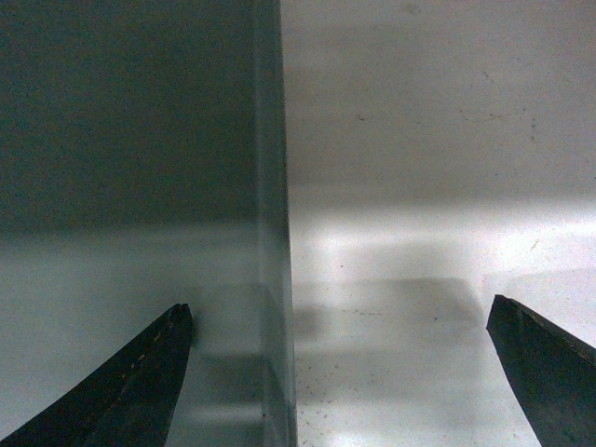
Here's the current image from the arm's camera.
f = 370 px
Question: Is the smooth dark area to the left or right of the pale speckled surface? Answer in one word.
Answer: Left

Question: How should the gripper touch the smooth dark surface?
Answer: Gently, to avoid scratching it.

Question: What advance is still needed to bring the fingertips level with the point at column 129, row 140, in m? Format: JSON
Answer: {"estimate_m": 0.036}

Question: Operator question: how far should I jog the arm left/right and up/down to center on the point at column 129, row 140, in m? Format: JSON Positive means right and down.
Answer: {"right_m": -0.064, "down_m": -0.037}

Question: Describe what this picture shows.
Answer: A close-up of a smooth dark grey area beside a pale speckled surface, with two black gripper fingers reaching in from the bottom.

